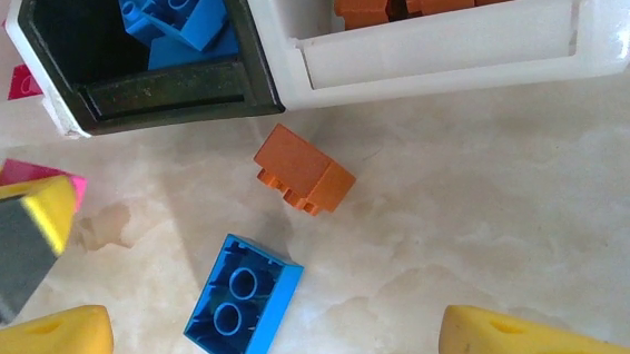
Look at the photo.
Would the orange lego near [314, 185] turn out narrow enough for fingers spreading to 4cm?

Yes

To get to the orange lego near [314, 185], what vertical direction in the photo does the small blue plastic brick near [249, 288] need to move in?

Up

